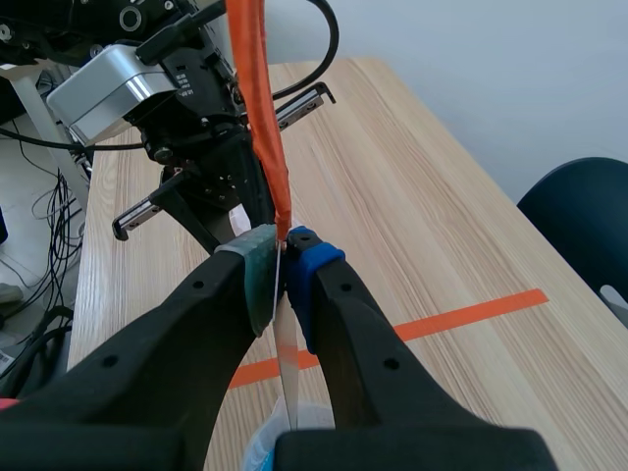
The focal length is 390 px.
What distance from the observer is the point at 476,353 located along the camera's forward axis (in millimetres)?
410

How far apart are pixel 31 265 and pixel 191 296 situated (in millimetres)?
1770

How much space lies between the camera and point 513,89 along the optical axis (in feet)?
3.020

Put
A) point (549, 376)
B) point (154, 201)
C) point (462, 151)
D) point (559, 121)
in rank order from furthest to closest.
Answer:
point (559, 121), point (462, 151), point (549, 376), point (154, 201)

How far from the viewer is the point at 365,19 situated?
875 millimetres

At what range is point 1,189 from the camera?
175.3 centimetres

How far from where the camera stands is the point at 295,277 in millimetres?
112

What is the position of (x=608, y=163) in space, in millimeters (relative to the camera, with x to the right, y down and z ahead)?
(402, -98, 527)

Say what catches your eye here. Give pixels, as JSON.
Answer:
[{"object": "plate", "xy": [287, 344]}]

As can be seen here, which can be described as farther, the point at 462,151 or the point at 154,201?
the point at 462,151

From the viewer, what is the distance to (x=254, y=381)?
0.386 meters

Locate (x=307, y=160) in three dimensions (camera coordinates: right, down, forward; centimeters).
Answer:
(-2.1, -11.8, 62.1)

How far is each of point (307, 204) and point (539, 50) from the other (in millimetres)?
693

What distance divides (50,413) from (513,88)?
1070 millimetres

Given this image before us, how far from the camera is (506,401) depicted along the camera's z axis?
1.235 feet

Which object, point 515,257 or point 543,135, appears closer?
point 515,257

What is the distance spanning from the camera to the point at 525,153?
1.022 metres

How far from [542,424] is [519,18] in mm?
816
